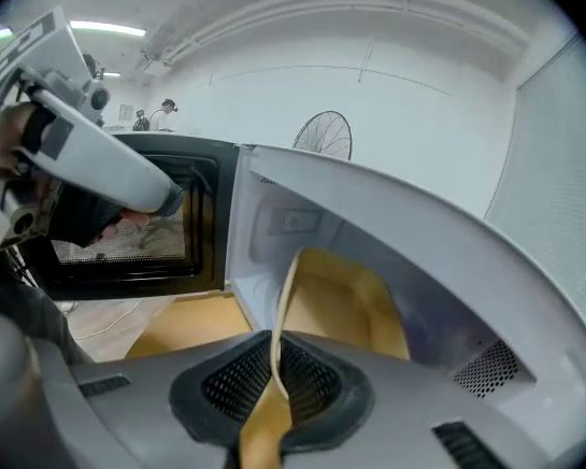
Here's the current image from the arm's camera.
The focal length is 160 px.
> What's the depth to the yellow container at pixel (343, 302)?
6.8 inches.
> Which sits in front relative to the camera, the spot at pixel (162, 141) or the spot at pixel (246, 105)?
The spot at pixel (162, 141).
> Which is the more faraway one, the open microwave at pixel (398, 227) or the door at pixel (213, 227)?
The door.
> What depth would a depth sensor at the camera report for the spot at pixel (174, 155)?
5.4 inches.
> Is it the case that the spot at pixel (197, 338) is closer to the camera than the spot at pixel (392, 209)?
No.
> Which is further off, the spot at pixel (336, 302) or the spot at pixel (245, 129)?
The spot at pixel (245, 129).
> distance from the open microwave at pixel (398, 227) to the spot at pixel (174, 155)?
7.9 inches.
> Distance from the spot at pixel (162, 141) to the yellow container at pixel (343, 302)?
10.2 inches.
